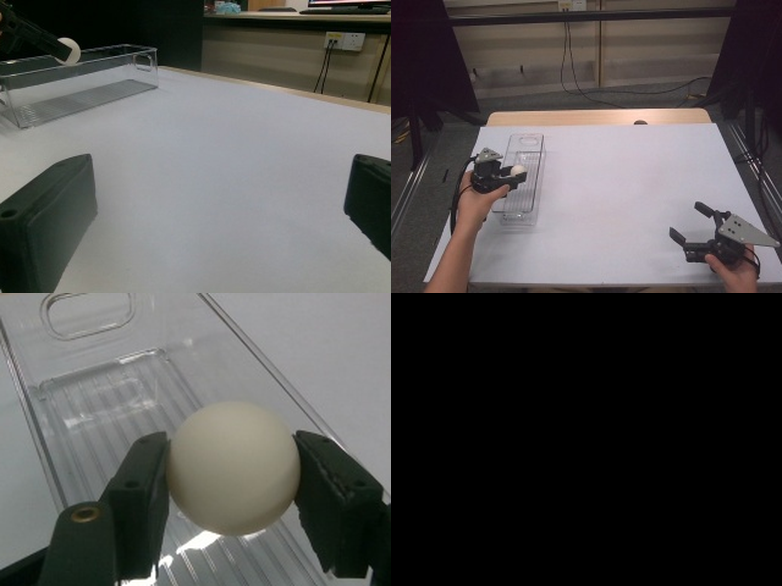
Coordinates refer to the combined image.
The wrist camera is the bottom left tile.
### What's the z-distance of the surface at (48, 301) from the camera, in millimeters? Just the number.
181

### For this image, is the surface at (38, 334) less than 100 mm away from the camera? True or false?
false

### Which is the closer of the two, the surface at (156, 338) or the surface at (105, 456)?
surface at (105, 456)

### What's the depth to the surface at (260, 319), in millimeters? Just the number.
281

